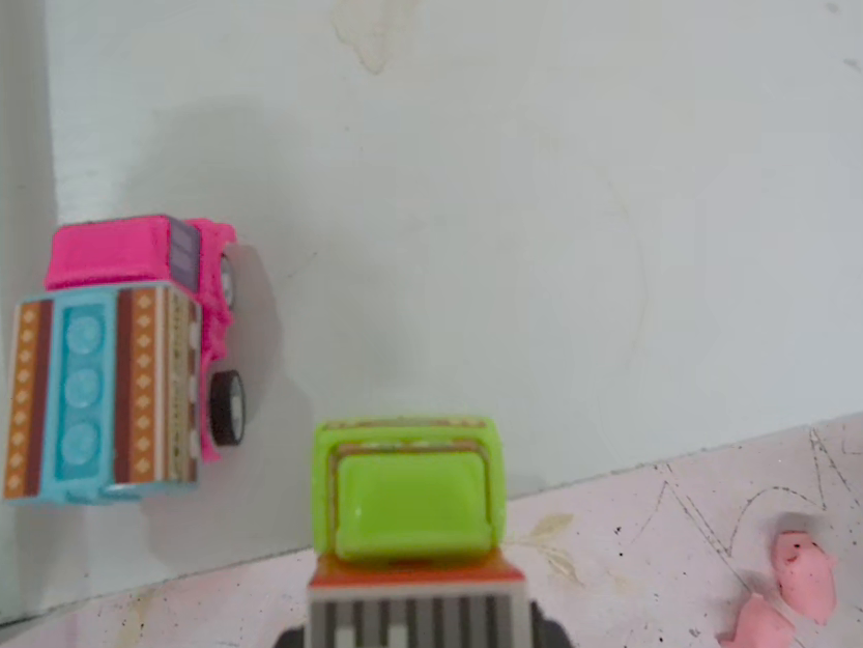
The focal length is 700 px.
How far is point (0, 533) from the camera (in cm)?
12.8
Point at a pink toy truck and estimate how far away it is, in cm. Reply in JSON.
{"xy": [122, 400], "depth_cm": 10.1}
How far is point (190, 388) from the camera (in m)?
0.111
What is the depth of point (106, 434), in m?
0.100
